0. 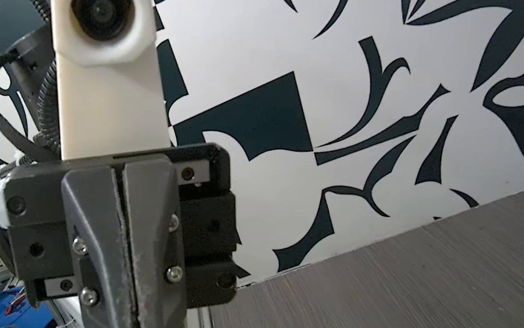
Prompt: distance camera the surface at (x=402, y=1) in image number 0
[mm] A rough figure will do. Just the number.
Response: 684

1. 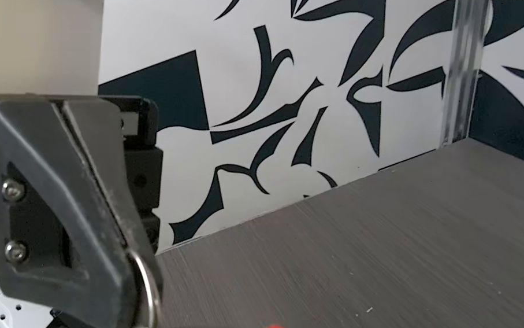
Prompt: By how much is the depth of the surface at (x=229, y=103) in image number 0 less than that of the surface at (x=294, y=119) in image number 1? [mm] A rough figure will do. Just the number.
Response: 116

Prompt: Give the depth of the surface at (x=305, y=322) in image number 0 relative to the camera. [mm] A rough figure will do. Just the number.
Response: 606

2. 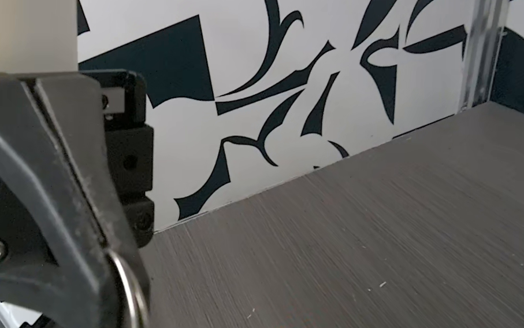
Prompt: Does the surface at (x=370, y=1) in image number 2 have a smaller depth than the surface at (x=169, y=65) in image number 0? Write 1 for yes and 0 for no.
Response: 0

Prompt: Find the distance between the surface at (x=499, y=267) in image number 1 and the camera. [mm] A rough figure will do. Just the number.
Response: 610

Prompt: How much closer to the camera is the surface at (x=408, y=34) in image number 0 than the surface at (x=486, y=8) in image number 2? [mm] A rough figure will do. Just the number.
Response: 109

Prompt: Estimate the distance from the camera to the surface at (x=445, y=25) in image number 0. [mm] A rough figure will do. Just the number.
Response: 712

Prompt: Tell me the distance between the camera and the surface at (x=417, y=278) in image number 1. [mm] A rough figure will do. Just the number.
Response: 601

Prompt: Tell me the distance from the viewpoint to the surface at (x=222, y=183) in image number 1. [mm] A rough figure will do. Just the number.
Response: 770

